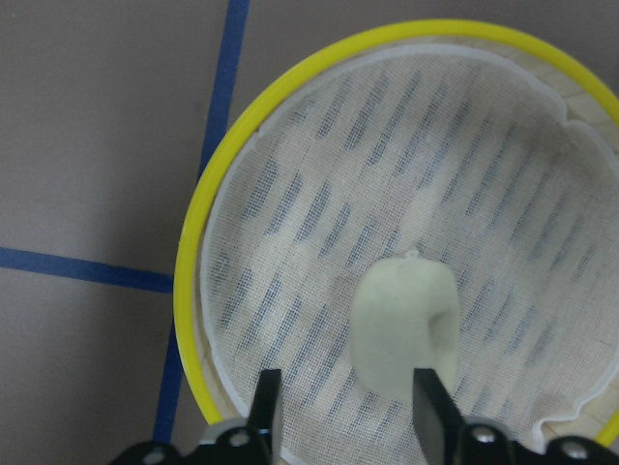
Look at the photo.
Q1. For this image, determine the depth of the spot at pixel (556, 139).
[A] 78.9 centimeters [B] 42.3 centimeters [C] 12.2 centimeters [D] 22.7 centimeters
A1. D

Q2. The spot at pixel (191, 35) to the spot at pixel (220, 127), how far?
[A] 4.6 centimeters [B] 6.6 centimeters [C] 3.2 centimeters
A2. A

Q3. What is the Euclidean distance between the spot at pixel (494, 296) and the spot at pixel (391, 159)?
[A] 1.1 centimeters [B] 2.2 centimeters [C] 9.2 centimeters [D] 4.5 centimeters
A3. C

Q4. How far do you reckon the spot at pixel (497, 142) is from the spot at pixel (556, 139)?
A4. 3.0 centimeters.

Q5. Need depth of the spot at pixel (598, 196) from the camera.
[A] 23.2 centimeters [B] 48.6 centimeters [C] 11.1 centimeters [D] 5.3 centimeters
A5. A

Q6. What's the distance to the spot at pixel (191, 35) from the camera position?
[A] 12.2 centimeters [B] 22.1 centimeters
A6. B

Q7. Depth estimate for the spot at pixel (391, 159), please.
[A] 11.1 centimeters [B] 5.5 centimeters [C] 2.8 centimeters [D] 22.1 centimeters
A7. D

